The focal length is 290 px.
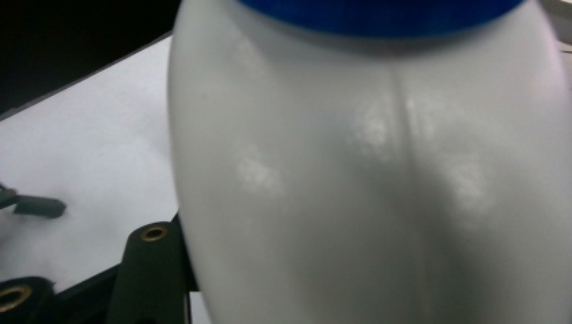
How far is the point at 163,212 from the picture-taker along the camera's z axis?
328mm

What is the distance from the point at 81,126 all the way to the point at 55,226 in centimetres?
14.8

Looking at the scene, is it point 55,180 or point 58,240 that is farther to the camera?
point 55,180

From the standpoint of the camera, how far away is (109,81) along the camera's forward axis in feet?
1.49

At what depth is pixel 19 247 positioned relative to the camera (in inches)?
11.89

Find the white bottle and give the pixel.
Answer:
(378, 188)

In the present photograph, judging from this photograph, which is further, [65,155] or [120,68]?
[120,68]

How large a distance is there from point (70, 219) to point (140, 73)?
25.1 cm

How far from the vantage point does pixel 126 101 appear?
1.405ft

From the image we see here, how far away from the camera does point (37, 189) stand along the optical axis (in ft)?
1.12

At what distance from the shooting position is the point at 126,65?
1.566 feet

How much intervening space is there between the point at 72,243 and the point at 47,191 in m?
0.08

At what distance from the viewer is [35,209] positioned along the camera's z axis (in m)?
0.30

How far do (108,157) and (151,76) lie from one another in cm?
16.0

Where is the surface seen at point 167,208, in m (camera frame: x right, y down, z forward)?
(-0.133, 0.053, 0.331)

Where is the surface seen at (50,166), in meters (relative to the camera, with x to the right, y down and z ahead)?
(-0.290, 0.006, 0.360)

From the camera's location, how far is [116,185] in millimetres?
346

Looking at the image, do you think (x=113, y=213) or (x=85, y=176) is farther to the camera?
(x=85, y=176)
